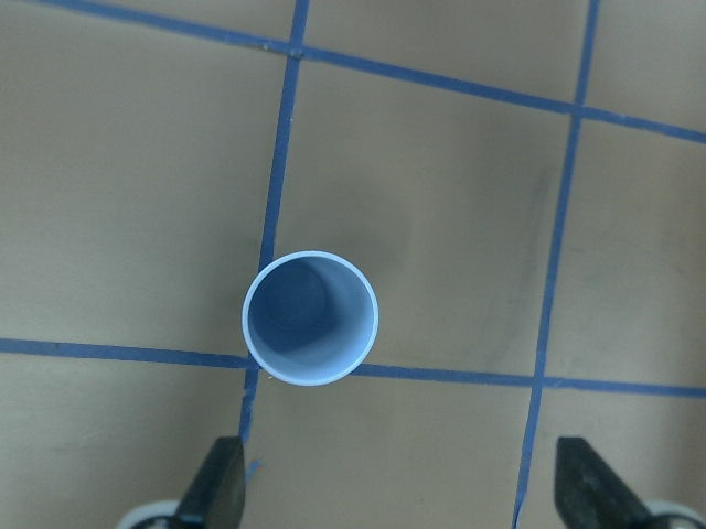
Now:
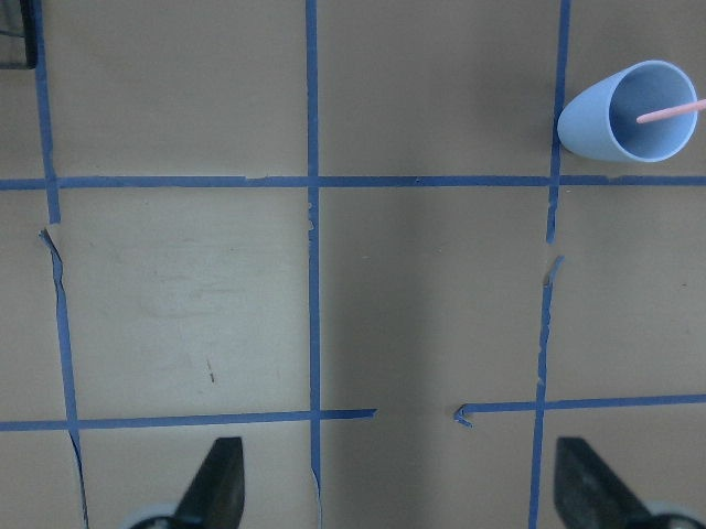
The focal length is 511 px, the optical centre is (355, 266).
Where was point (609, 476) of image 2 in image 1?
on the gripper
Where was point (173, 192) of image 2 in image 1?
out of view
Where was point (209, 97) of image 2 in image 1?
out of view
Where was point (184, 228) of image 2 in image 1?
out of view
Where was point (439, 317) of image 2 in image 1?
out of view
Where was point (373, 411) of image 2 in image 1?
out of view
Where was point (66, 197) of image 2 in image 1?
out of view
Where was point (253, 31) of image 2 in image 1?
out of view
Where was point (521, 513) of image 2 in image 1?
out of view
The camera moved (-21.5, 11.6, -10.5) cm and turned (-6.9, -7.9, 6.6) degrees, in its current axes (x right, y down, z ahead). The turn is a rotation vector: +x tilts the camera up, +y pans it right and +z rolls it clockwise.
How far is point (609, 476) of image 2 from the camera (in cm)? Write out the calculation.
Same point in image 1: it moves with the camera, so can't triangulate
Depth by eye ≈ 12.1 cm
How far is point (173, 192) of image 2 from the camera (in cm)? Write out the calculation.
Same point in image 1: out of view, so can't triangulate
Depth by eye ≈ 47.9 cm
